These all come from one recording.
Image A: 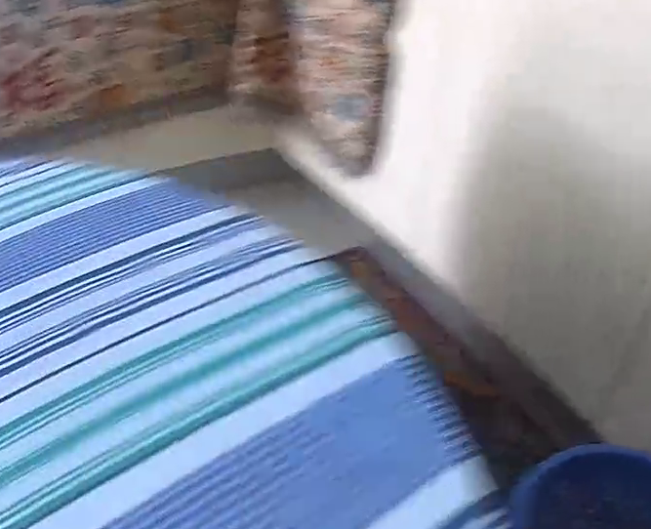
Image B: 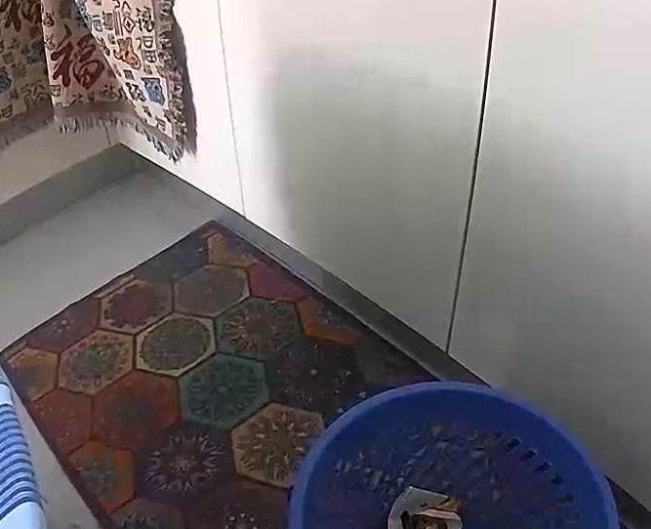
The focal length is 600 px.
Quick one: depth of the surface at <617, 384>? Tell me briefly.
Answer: 51.5 cm, roughly.
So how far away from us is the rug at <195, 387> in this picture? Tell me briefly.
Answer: Somewhere near 81.7 cm.
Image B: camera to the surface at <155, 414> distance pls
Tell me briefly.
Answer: Approximately 78.4 cm.
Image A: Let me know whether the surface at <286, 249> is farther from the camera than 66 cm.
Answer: no
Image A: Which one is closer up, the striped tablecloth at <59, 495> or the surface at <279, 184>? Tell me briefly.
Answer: the striped tablecloth at <59, 495>
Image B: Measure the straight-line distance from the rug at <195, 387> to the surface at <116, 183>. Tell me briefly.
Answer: Around 65.9 cm.
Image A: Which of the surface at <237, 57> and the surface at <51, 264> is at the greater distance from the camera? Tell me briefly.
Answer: My answer is the surface at <237, 57>.
